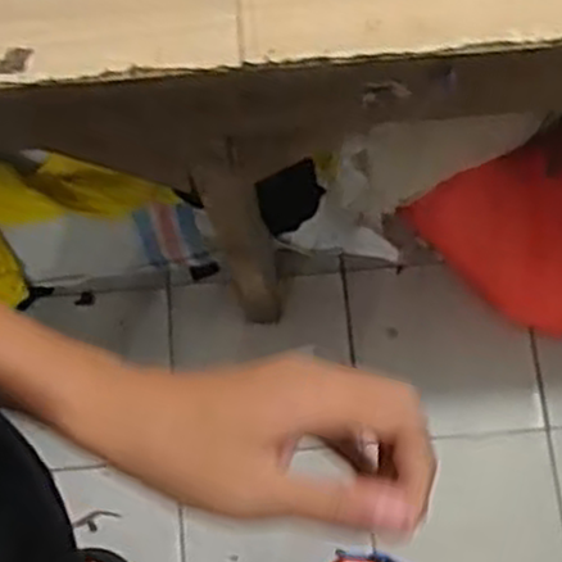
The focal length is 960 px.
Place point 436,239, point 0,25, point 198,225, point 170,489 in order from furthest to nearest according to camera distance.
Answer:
point 436,239, point 198,225, point 0,25, point 170,489

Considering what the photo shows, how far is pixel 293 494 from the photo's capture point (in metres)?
0.399

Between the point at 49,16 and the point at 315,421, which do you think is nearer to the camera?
the point at 315,421

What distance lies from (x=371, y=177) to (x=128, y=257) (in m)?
0.386

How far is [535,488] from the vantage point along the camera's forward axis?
5.057ft

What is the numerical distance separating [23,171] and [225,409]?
1.003 metres

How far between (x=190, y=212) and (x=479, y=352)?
21.75 inches

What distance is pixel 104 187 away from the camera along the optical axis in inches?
51.97

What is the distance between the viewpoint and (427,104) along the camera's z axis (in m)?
0.913

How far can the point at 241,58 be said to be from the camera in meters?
0.839

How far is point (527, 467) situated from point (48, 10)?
107.1cm

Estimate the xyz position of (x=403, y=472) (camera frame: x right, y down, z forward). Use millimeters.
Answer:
(52, 82, 410)

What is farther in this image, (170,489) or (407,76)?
(407,76)

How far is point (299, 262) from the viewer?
1555 millimetres

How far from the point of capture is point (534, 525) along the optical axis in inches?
60.00

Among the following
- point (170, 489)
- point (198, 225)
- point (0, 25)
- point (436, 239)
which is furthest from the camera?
point (436, 239)

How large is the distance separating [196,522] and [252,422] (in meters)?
1.127

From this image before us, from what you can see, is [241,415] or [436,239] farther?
[436,239]

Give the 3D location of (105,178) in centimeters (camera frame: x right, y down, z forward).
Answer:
(-24.2, -14.0, 131.5)

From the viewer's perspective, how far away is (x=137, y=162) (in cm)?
96.4

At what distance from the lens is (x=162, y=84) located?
85.0 centimetres

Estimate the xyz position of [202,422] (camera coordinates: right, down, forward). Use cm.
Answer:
(-3.4, 6.2, 41.3)

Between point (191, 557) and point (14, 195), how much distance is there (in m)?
0.616
